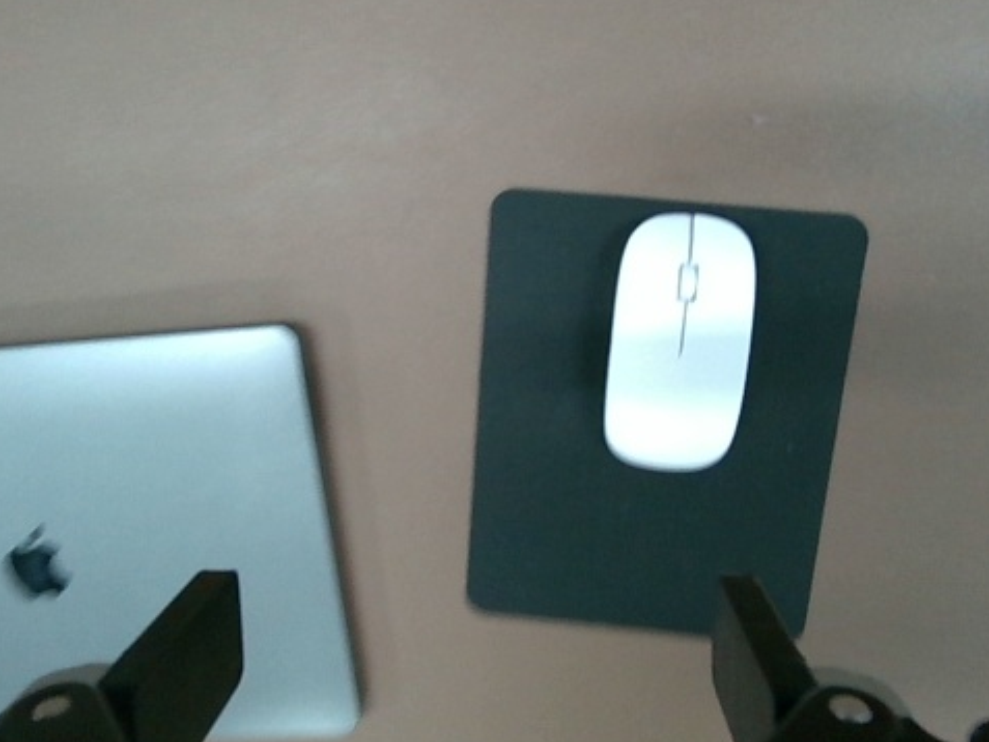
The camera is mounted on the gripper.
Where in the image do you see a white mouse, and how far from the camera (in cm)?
(681, 340), 34cm

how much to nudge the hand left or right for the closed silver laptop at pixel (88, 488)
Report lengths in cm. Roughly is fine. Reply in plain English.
Estimate: 20cm to the left.

